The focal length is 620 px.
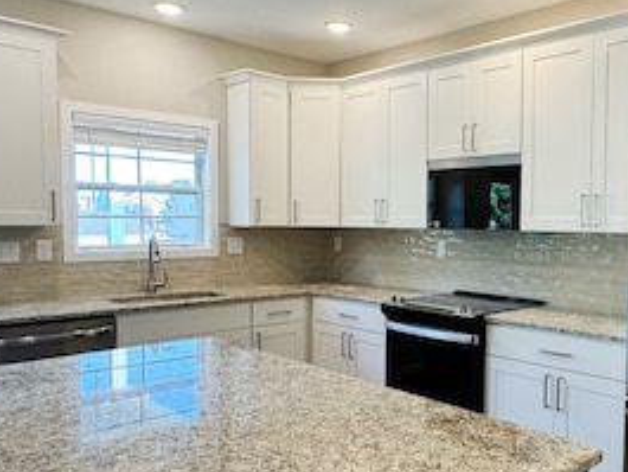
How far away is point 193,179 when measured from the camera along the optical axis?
4691 millimetres

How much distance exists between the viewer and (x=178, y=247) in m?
4.61

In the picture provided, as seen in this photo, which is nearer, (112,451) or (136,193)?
(112,451)

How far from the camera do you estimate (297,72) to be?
514 cm

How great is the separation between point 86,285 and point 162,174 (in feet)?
2.86

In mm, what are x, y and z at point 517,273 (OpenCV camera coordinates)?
(1313, 240, 3742)

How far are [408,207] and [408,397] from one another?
2.51 m

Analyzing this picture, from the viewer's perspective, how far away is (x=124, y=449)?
1.44 m

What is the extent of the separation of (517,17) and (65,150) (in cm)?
288

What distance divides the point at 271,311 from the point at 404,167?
4.37 ft

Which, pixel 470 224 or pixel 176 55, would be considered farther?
pixel 176 55

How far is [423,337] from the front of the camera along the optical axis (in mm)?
3505

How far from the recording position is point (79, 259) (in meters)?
4.24

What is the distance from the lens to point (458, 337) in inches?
129

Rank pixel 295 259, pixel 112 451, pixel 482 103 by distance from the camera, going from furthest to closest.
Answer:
1. pixel 295 259
2. pixel 482 103
3. pixel 112 451

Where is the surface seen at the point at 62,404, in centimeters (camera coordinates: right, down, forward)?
(-62, 44, 180)

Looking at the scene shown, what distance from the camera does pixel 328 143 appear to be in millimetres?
4694

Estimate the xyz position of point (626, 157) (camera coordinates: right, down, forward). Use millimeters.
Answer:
(1556, -392, 2815)

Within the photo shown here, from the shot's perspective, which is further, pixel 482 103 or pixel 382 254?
pixel 382 254

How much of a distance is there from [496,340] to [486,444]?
6.33 ft

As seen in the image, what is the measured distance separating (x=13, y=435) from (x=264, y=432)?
55 centimetres

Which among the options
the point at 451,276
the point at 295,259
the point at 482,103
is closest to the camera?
the point at 482,103

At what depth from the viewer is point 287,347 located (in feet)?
14.7
